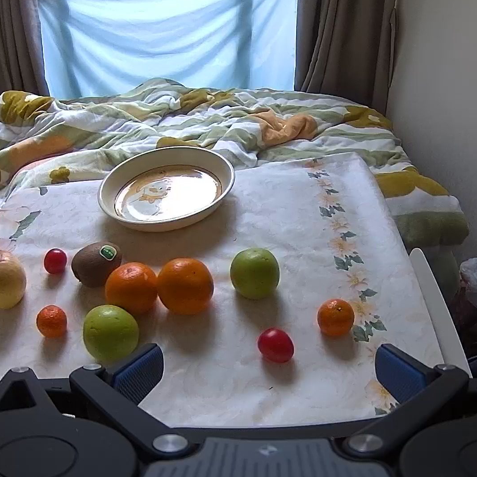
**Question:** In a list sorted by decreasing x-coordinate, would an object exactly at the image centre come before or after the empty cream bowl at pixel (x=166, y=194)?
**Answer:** before

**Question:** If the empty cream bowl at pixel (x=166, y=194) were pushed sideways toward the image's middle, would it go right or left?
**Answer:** right

